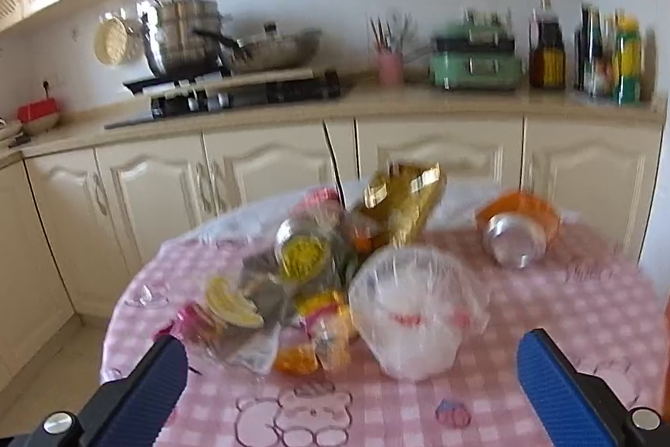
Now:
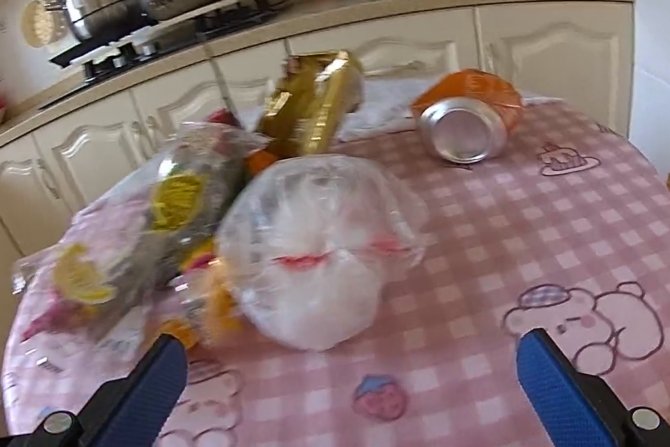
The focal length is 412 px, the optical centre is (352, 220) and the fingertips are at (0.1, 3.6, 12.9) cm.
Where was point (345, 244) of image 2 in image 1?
[437, 312]
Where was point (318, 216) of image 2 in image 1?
[418, 290]
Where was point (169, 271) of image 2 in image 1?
[290, 311]
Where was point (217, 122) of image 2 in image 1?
[330, 202]
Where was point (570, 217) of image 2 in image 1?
[584, 312]
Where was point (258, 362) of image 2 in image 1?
[363, 385]
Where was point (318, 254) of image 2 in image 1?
[419, 316]
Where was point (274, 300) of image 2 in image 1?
[389, 343]
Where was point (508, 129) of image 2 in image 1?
[547, 243]
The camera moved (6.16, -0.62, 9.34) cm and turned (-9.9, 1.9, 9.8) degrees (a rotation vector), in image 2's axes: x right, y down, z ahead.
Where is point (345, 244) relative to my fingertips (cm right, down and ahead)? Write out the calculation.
Same point in image 1: (437, 312)
Lens distortion: small
With the camera's turn undone = (437, 312) rotated by (9.9, -1.9, -9.8) degrees = (429, 225)
Parallax in x = 429 - 345 = 84 px
Pixels from centre = 429 - 352 = 77 px
Depth = (focal length * move right - pixels from centre * move ahead) / parallax = (412 * 6.16 - 77 * 9.34) / 84 = (2537.92 - 719.18) / 84 = 1818.74 / 84 = 21.7 cm
Right of the camera = (x - centre x) * depth / focal length = (345 - 352) * 21.7 / 412 = -0.4 cm
Down from the camera = (y - centre y) * depth / focal length = (244 - 220) * 21.7 / 412 = 1.3 cm
From the fingertips = (right, down, depth) - fingertips = (-0.4, 1.3, 21.7) - (0.1, 3.6, 12.9) = (-0.5, -2.3, 8.8) cm
If I closed now, would that point be between the fingertips? no
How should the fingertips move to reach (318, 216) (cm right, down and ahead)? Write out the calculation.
Same point in image 1: (418, 290)
Lens distortion: small
With the camera's turn undone = (418, 290) rotated by (9.9, -1.9, -9.8) degrees = (408, 207)
Parallax in x = 408 - 318 = 90 px
Pixels from centre = 408 - 352 = 56 px
Depth = (focal length * move right - pixels from centre * move ahead) / parallax = (412 * 6.16 - 56 * 9.34) / 90 = (2537.92 - 523.04) / 90 = 2014.88 / 90 = 22.4 cm
Right of the camera = (x - centre x) * depth / focal length = (318 - 352) * 22.4 / 412 = -1.8 cm
Down from the camera = (y - centre y) * depth / focal length = (216 - 220) * 22.4 / 412 = -0.2 cm
From the fingertips = (right, down, depth) - fingertips = (-1.8, -0.2, 22.4) - (0.1, 3.6, 12.9) = (-1.9, -3.8, 9.5) cm
If I closed now, would that point be between the fingertips? no
